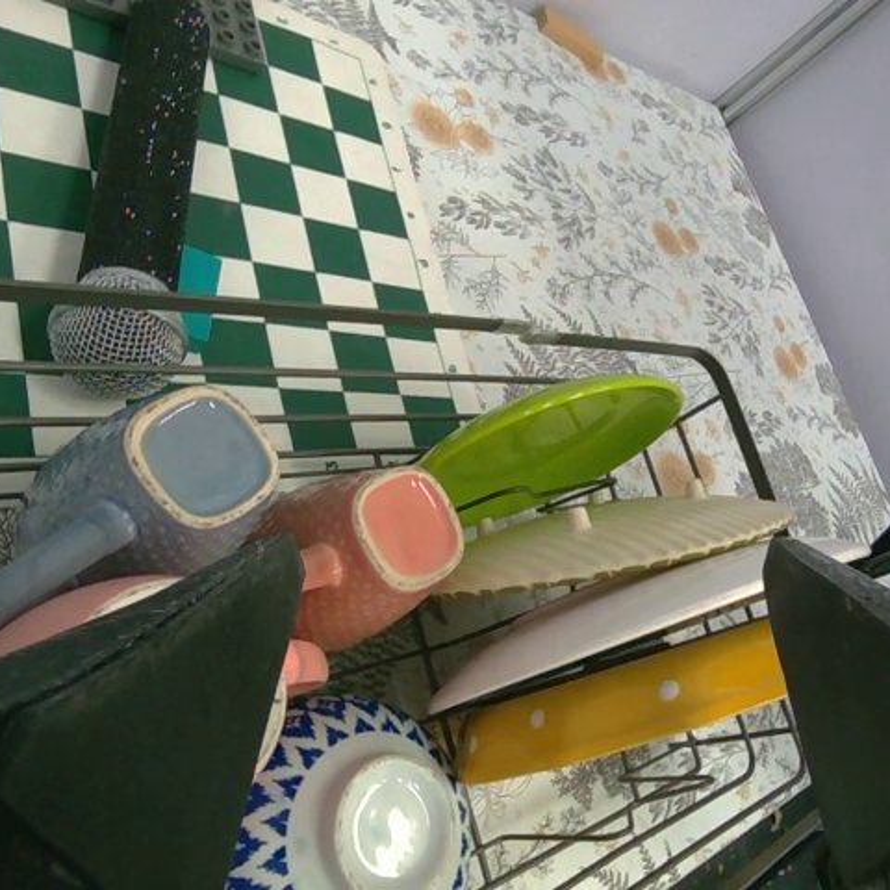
Relative to the lime-green plate at (x=559, y=436), the gripper is on the left.
With the pink mug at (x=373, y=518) and the dish rack at (x=673, y=787) compared, the object at the greater distance from the fingertips is the dish rack.
In this picture, the blue-patterned bowl at (x=356, y=814) is positioned, with respect to the lime-green plate at (x=559, y=436), to the left.
the blue-patterned bowl at (x=356, y=814) is the destination; in depth from the camera, the dish rack at (x=673, y=787) goes closer
